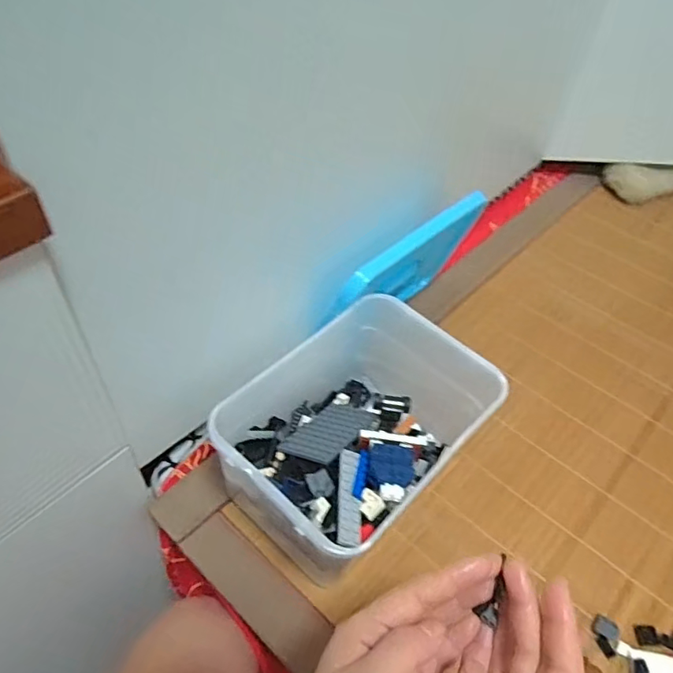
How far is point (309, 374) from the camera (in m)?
0.399
